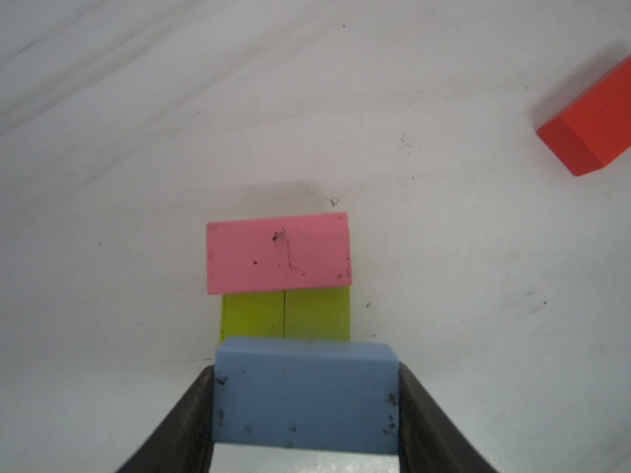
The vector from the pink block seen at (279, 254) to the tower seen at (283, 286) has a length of 0.5 inches.
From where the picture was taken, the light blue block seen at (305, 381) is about 3.4 inches away.
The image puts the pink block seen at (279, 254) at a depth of 4.4 inches.
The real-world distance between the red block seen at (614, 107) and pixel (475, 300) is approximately 4.1 inches.
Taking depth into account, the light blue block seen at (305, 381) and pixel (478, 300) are 3.8 inches apart.
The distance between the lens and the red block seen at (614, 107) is 5.0 inches.
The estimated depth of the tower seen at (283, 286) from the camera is 4.3 inches.
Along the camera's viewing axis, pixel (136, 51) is 6.1 inches out.
